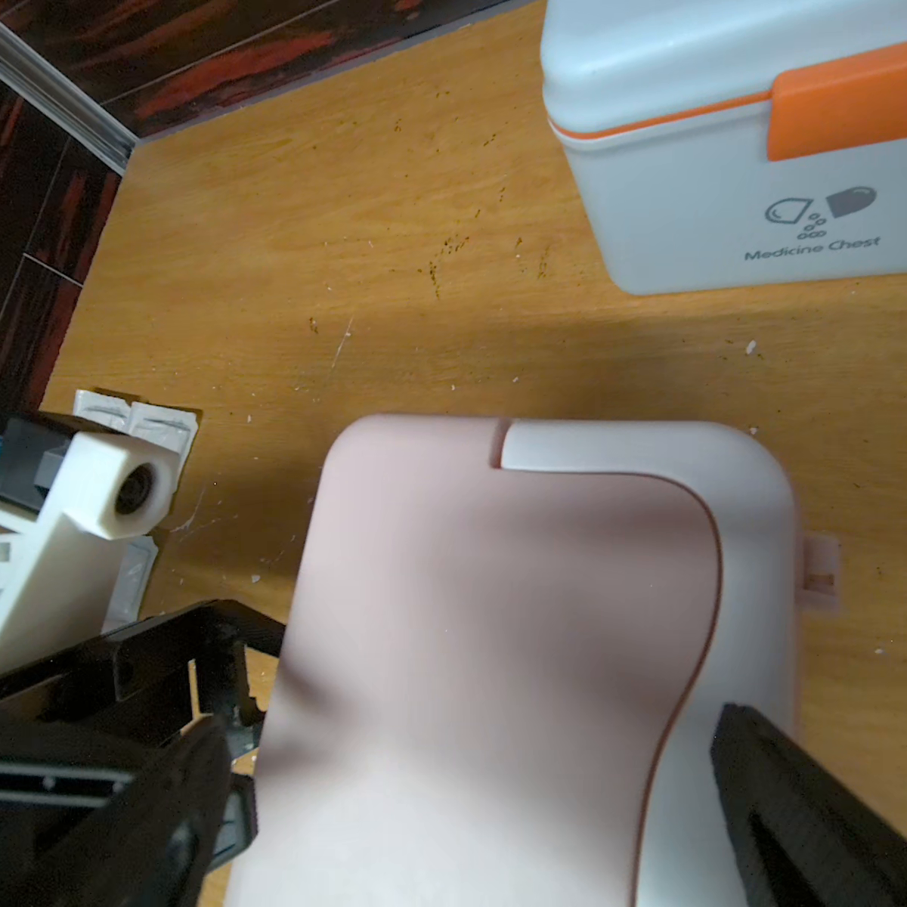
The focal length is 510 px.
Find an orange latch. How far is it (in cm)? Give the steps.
Position in the image: (851, 102)
Opposite edges: (848, 57), (869, 144)
Span in the image = √((869 − 848)² + (144 − 57)²) = 89 px
Real span ≈ 3.1 cm
Distance = focal length × real span ÷ span in the image = 510 × 3.1 ÷ 89 = 17.8 cm
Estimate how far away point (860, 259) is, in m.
0.25
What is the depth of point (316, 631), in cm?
16.5
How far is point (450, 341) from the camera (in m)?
0.37
